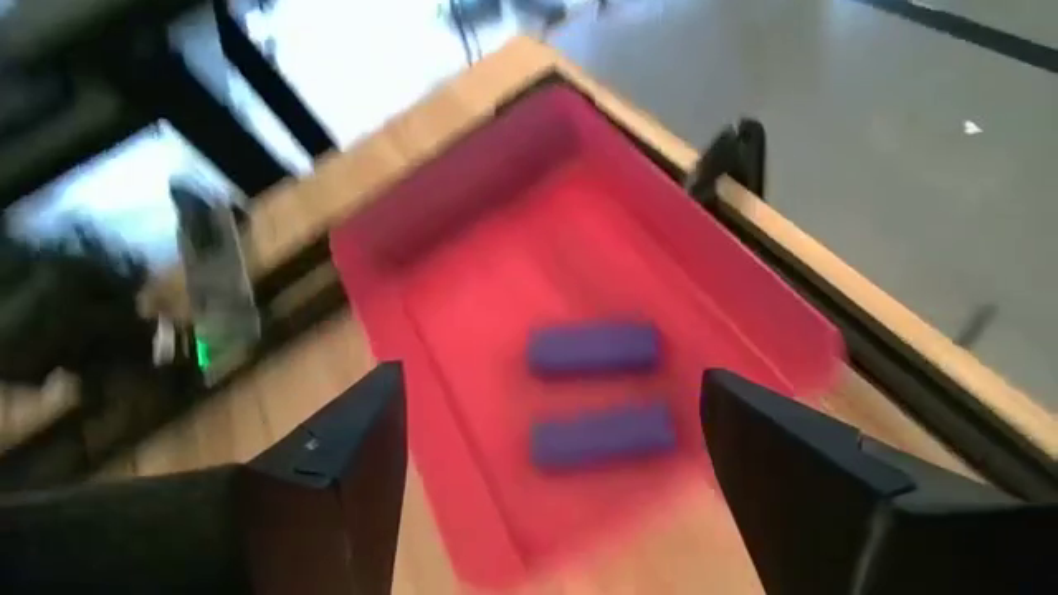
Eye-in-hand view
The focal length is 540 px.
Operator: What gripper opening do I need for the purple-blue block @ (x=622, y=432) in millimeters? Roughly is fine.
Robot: 26 mm
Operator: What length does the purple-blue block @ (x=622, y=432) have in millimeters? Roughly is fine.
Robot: 74 mm
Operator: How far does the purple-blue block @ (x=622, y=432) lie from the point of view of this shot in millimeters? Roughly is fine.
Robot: 276 mm
